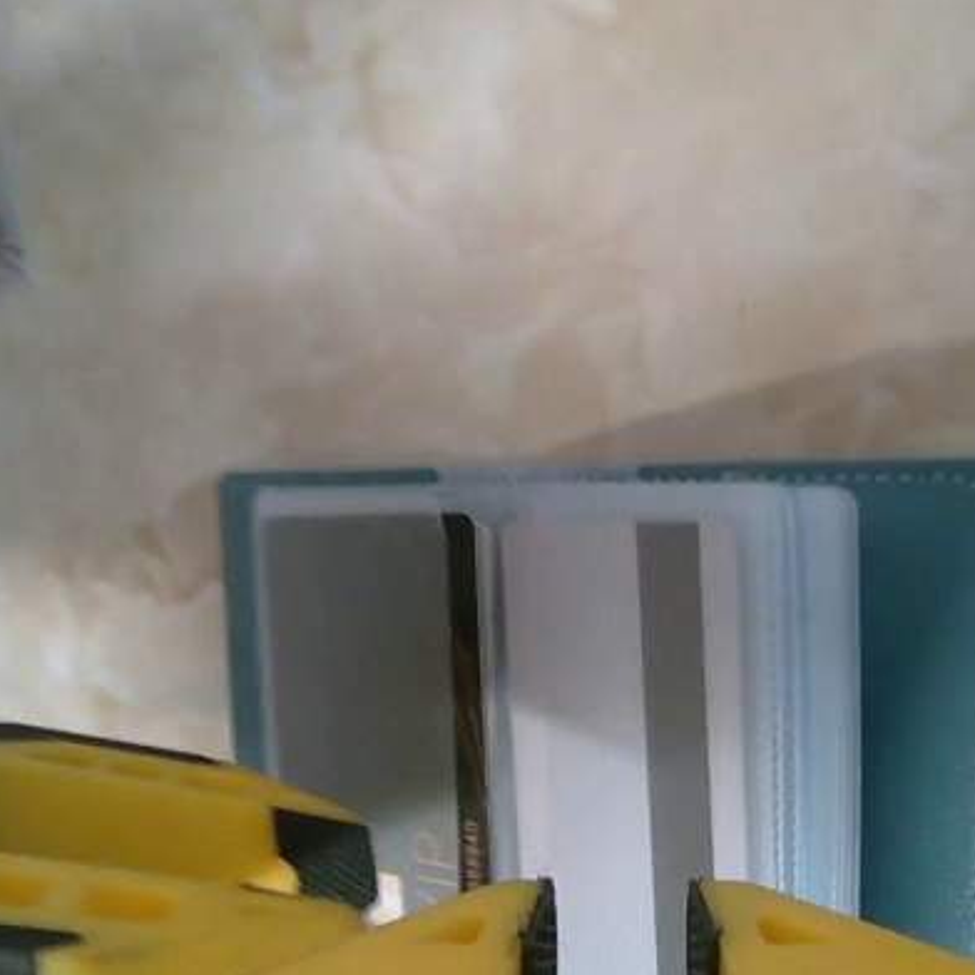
<question>Assuming x increases rightward, does the open card holder at column 928, row 672 have a larger x-coordinate than the image's centre pixel?</question>
<answer>yes</answer>
<question>Turning the photo upside down by spinning it 180 degrees, on which side would the open card holder at column 928, row 672 appear, left or right?</question>
<answer>left</answer>
